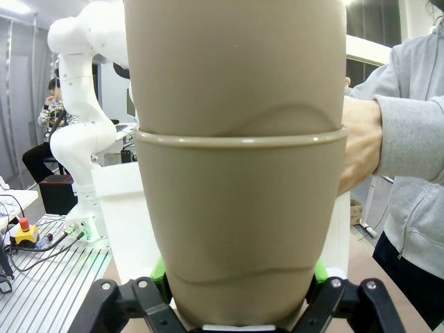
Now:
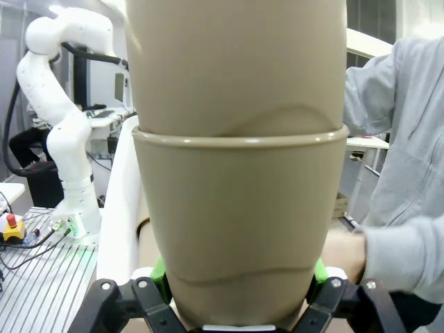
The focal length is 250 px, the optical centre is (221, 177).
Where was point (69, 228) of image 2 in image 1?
[82, 232]
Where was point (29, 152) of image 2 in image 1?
[43, 167]
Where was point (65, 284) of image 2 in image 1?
[77, 285]
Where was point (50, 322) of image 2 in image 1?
[59, 322]
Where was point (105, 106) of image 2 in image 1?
[118, 121]
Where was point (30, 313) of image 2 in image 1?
[39, 313]
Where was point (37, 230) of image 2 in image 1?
[50, 235]
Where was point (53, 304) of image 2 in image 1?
[63, 305]
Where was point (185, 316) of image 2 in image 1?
on the gripper
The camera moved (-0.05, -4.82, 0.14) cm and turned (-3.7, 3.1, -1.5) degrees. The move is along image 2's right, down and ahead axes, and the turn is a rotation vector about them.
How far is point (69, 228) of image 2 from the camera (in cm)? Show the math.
Same point in image 1: (82, 232)
Lens distortion: too large to triangulate
Depth by eye ≈ 73.0 cm
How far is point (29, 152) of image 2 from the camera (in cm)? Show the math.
Same point in image 1: (43, 167)
Lens distortion: too large to triangulate
Depth by eye ≈ 231.4 cm
